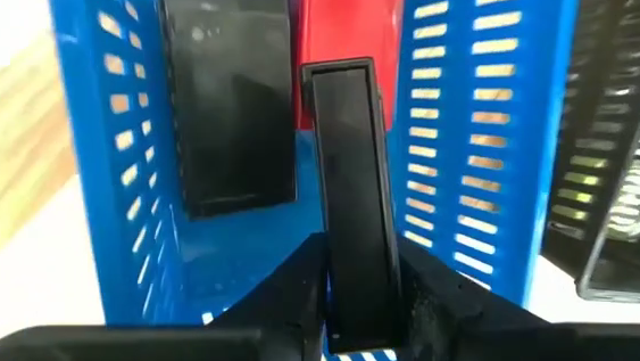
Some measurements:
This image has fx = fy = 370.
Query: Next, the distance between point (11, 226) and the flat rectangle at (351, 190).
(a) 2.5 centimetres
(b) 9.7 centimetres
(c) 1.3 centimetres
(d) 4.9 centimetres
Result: (b) 9.7 centimetres
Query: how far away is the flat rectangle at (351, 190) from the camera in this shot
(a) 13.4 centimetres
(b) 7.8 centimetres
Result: (b) 7.8 centimetres
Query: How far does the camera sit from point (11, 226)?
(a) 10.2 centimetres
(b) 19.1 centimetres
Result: (a) 10.2 centimetres
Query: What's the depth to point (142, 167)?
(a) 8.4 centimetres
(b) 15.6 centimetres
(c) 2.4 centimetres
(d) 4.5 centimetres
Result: (a) 8.4 centimetres
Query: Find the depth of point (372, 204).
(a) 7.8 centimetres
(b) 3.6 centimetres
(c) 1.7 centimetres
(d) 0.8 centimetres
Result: (a) 7.8 centimetres
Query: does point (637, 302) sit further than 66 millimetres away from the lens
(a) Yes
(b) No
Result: (a) Yes
